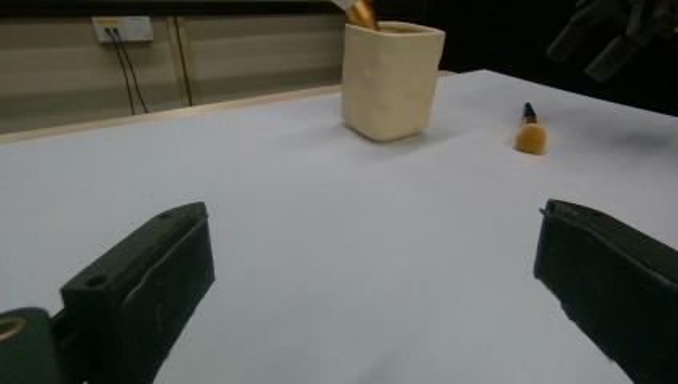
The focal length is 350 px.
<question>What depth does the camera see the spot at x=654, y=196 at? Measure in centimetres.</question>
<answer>approximately 31.0 centimeters</answer>
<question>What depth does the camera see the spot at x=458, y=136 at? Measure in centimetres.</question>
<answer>approximately 39.8 centimeters</answer>
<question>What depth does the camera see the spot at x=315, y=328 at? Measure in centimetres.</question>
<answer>approximately 18.0 centimeters</answer>
